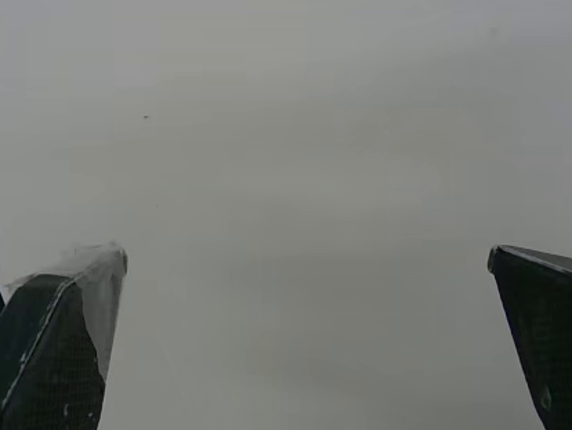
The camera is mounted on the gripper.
How far into the scene is the surface at 20,358, counting from the camera?
Options: 12 centimeters | 6 centimeters
6 centimeters

I'd like the distance from the camera to the surface at 542,256.
Options: 68 centimeters | 10 centimeters | 35 centimeters | 18 centimeters
10 centimeters

Which sits closer to the camera, the surface at 511,252 or the surface at 79,328, in this frame?
Options: the surface at 511,252 | the surface at 79,328
the surface at 79,328

Find the real distance, not the image one, between the surface at 79,328 and the surface at 511,252.
Options: 11 centimeters | 7 centimeters
7 centimeters

Which object has the greater depth, the surface at 78,303 or the surface at 517,285?
Options: the surface at 78,303 | the surface at 517,285
the surface at 517,285

